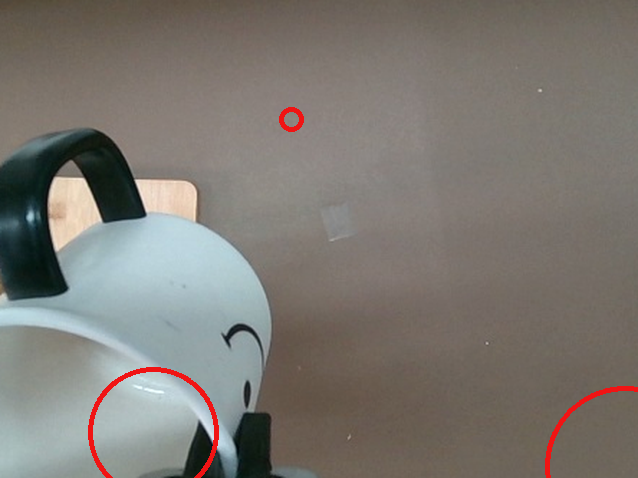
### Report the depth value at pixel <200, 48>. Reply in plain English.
The photo places pixel <200, 48> at a depth of 493 millimetres.

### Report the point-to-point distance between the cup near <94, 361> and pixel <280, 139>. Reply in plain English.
Taking depth into account, the cup near <94, 361> and pixel <280, 139> are 323 millimetres apart.

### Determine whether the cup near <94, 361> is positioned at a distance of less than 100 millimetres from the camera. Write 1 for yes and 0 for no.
0

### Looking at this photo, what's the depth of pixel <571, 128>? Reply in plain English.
Pixel <571, 128> appears at a camera distance of 514 millimetres.

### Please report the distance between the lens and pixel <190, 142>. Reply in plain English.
From the lens, pixel <190, 142> is about 491 millimetres away.

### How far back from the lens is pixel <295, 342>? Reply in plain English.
The camera depth at pixel <295, 342> is 497 millimetres.

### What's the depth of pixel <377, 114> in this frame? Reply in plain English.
The distance between the camera and pixel <377, 114> comes out to 503 millimetres.

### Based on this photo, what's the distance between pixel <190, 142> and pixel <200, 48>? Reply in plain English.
Pixel <200, 48> lies at a distance from pixel <190, 142> of about 86 millimetres.

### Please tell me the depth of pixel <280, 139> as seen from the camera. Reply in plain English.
The range from the camera to pixel <280, 139> is 497 millimetres.

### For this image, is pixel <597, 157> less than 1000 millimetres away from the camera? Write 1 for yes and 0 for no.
1

